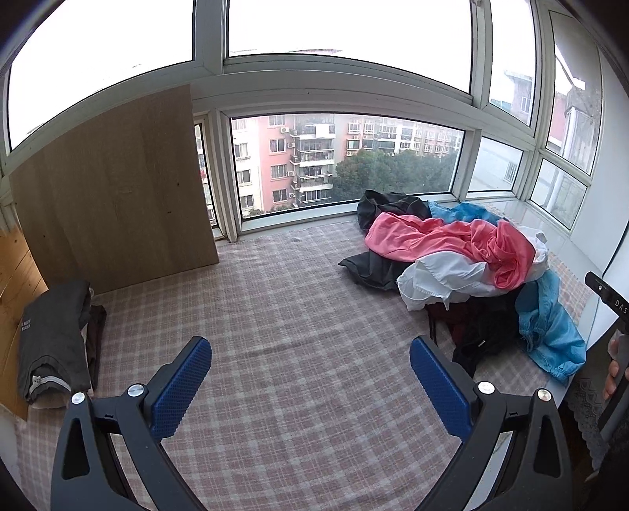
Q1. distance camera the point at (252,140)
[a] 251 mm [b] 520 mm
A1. [b] 520 mm

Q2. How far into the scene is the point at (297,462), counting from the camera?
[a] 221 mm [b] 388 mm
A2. [a] 221 mm

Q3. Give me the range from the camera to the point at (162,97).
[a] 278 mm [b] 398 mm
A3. [a] 278 mm

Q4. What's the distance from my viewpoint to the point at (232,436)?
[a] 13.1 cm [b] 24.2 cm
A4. [b] 24.2 cm

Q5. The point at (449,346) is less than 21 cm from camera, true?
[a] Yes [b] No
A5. [b] No

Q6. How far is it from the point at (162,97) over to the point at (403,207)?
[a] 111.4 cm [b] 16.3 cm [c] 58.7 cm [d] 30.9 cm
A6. [c] 58.7 cm

